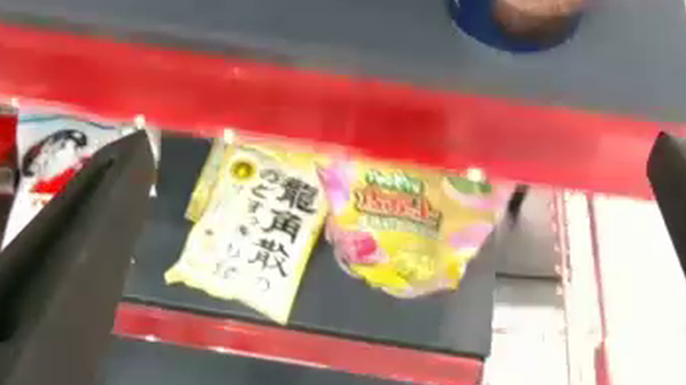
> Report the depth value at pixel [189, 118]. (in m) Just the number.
0.302
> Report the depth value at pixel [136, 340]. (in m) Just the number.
1.025
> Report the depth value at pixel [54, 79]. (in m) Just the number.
0.299
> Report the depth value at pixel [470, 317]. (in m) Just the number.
0.661
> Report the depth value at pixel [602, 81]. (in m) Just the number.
0.282
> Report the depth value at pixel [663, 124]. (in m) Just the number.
0.278
